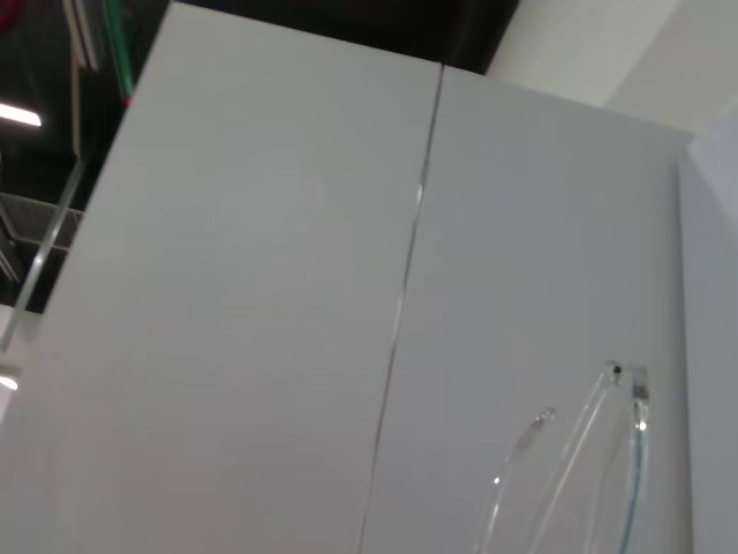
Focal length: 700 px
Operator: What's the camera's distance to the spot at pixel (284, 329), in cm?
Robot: The camera is 79.2 cm from the spot at pixel (284, 329).
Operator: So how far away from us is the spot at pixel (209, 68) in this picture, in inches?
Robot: 36.2 in or so.
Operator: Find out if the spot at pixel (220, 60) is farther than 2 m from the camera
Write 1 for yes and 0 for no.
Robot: 0
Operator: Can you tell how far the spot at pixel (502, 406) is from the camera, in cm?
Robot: Maybe 80.3 cm.
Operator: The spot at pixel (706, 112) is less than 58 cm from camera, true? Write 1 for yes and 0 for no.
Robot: 0
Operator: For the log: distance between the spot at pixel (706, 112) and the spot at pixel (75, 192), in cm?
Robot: Looks like 411.8 cm.
